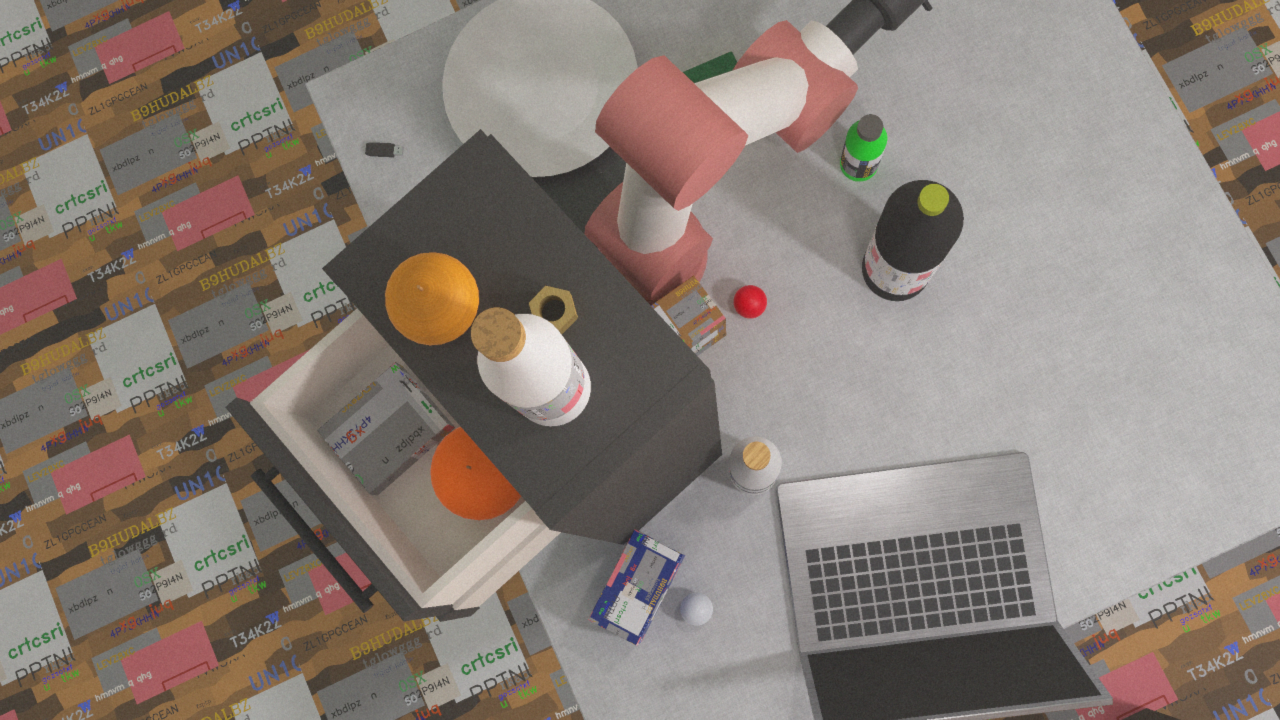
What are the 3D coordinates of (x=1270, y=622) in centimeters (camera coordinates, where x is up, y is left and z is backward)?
(-44.2, -106.3, -212.3)

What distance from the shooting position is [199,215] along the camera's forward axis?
2.383 metres

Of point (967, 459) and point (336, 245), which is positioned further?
point (336, 245)

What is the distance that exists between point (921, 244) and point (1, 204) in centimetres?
186.6

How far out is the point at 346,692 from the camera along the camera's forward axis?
2218mm

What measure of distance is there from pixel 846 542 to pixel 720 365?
10.70 inches

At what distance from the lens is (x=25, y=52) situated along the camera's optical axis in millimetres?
2465

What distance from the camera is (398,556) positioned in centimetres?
102.4

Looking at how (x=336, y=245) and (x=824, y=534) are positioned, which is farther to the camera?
(x=336, y=245)

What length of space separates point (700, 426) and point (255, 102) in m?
1.595

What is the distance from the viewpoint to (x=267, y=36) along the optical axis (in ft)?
7.981

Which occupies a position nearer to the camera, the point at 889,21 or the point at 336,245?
the point at 889,21

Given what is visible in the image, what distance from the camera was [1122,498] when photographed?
1547 mm

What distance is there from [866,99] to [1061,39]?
0.265 metres

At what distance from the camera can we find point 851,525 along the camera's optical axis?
1.554 meters

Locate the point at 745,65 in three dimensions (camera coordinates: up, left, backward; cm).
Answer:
(34.7, -12.4, -148.6)

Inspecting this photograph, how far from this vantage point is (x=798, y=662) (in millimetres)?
1544

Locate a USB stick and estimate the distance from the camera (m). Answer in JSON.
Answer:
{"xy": [383, 149], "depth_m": 1.684}
